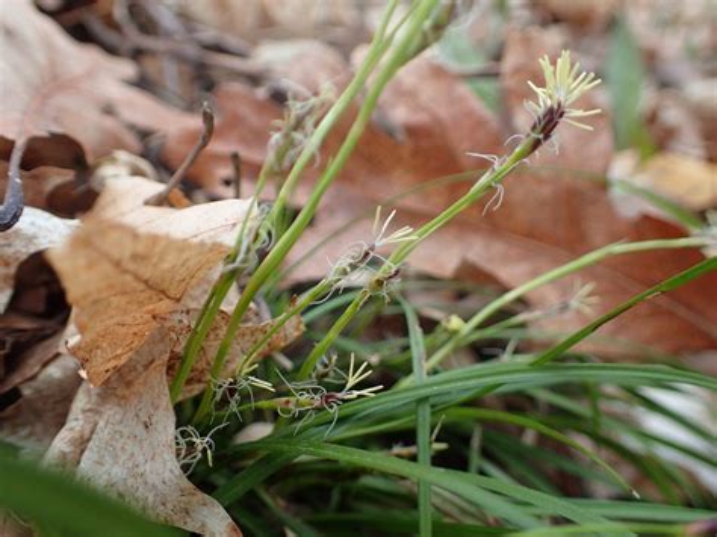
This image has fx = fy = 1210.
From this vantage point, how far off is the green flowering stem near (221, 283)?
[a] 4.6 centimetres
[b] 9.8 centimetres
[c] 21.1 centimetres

[c] 21.1 centimetres

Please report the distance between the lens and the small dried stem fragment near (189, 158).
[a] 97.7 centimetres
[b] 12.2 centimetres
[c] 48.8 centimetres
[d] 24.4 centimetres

[d] 24.4 centimetres

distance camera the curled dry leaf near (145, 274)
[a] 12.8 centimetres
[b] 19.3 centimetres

[b] 19.3 centimetres

